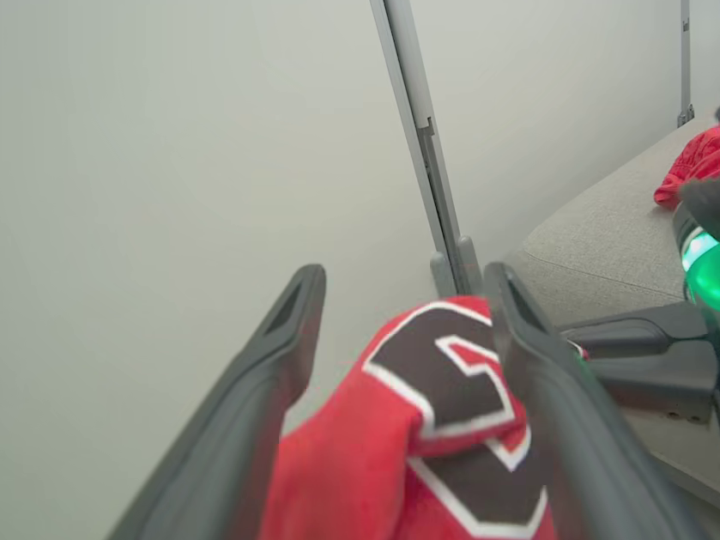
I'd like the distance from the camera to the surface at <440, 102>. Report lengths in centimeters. Roughly 75.7 cm.
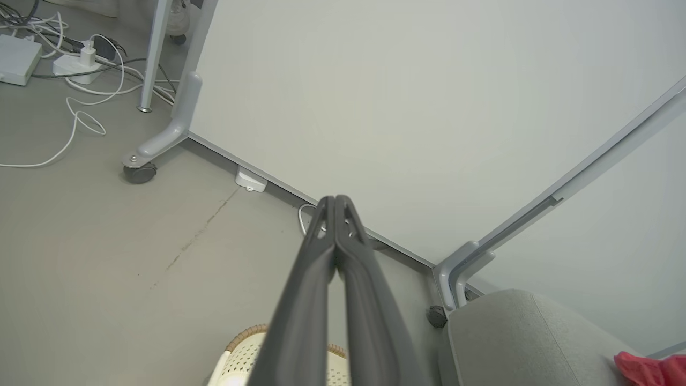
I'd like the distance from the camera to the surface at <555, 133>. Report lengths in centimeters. Roughly 64.7 cm.
